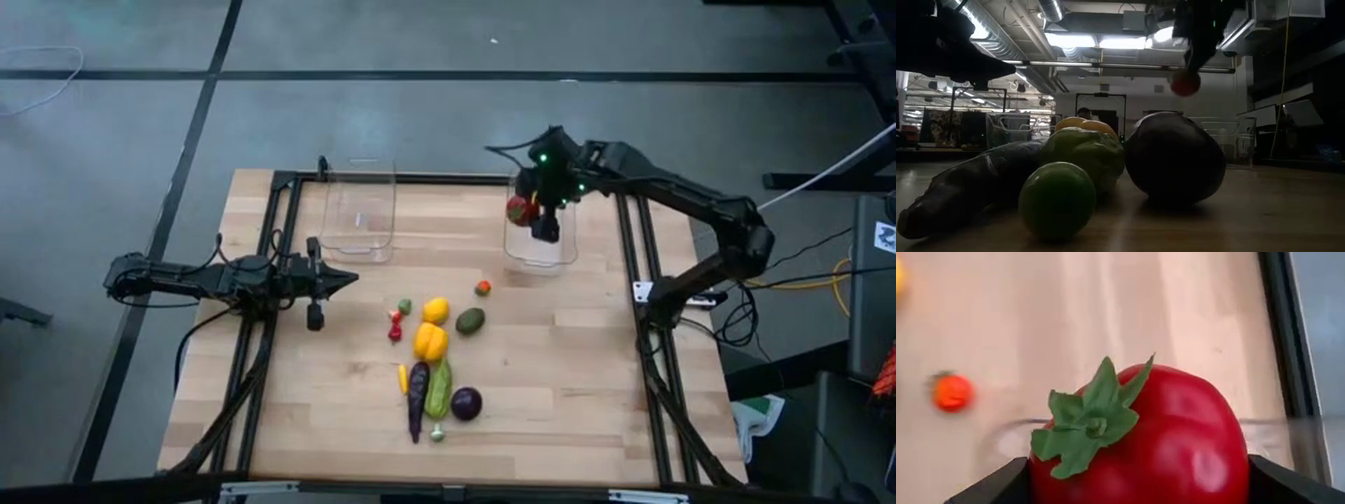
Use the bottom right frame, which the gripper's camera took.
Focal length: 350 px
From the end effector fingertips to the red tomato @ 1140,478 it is 0.030 metres.
